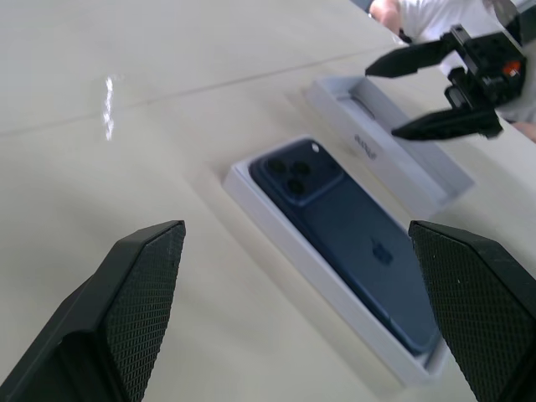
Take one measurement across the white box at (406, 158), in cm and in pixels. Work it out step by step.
Real span: about 18.1 cm
Edge pixels: (332, 77), (447, 204)
Span in pixels = sqrt((447 - 332)^2 + (204 - 77)^2) = 171 px
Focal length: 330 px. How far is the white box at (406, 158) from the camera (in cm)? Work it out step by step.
Depth = focal length * real span / span in pixels = 330 * 18.1 / 171 = 34.9 cm
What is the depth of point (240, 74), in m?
0.33
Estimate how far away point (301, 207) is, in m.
0.21
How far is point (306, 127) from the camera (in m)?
0.32
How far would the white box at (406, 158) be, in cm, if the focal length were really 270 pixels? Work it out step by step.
Depth = focal length * real span / span in pixels = 270 * 18.1 / 171 = 28.6 cm
